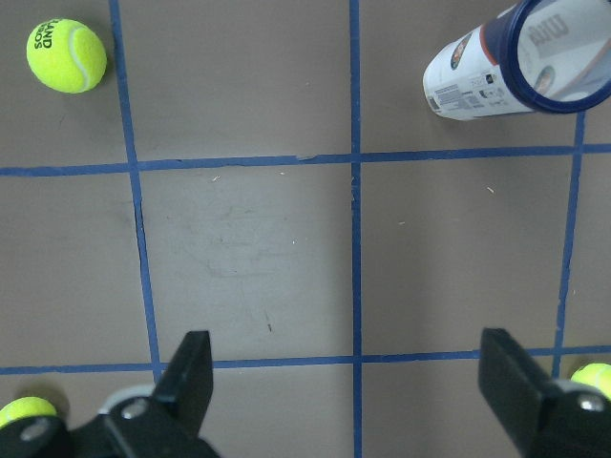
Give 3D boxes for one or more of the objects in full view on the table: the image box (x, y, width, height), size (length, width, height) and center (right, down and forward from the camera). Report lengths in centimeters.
yellow tennis ball: [27, 18, 80, 76], [6.2, 5.7, 6.4], [-21.9, -16.2, 42.6] cm

